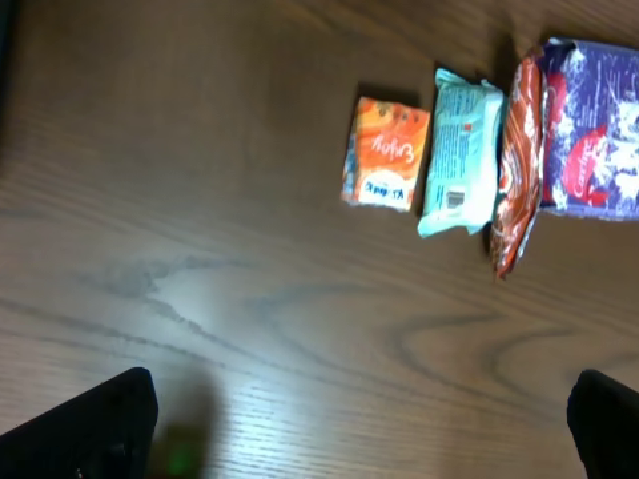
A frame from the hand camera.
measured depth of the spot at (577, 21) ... 34.6 cm
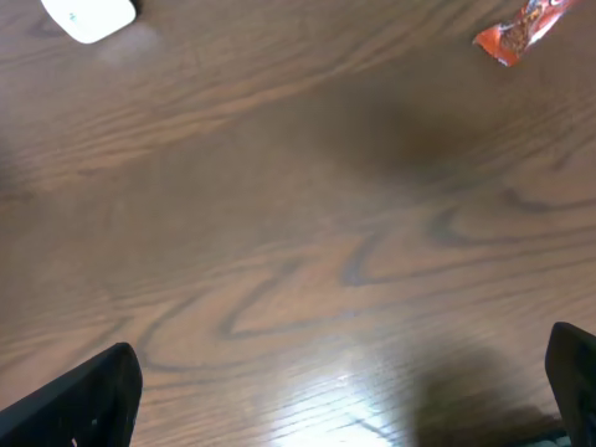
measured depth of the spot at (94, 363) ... 8.5 cm
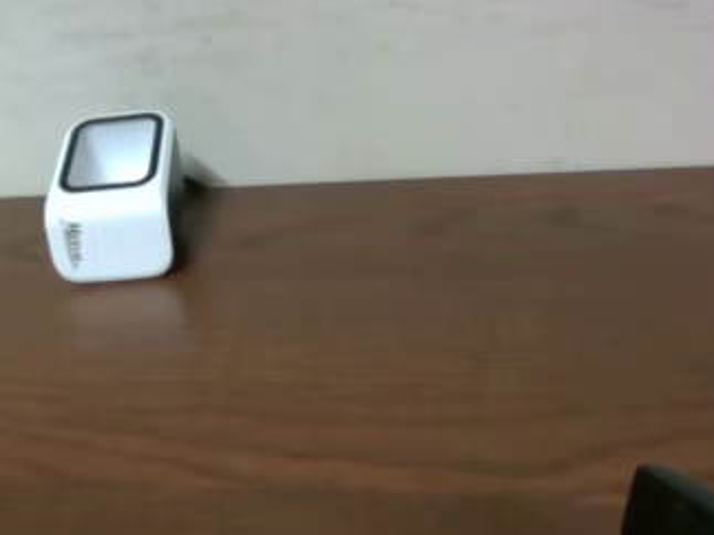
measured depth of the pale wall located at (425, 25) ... 55.7 cm
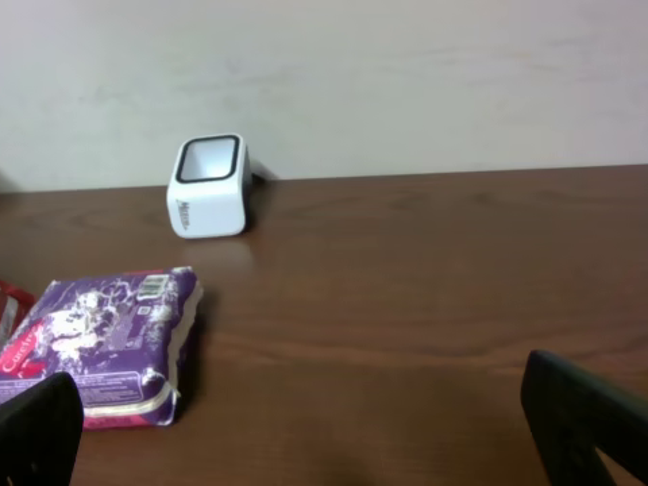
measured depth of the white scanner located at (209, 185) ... 48.0 cm
